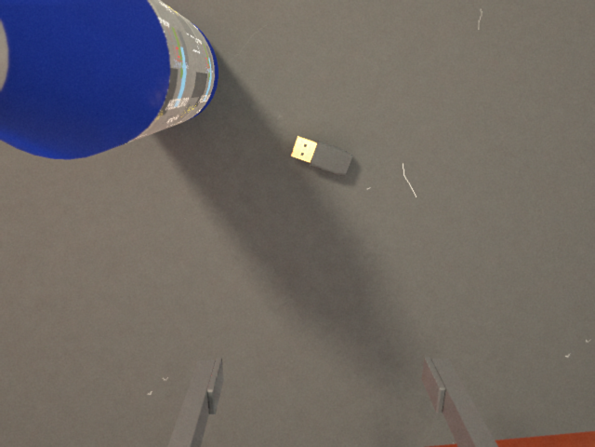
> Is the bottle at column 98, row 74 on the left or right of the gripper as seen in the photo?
Left
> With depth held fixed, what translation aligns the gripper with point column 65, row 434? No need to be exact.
Left 19 cm, then down 15 cm
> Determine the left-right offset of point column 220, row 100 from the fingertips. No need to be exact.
Left 5 cm
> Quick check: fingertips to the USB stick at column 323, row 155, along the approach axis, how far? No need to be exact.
11 cm
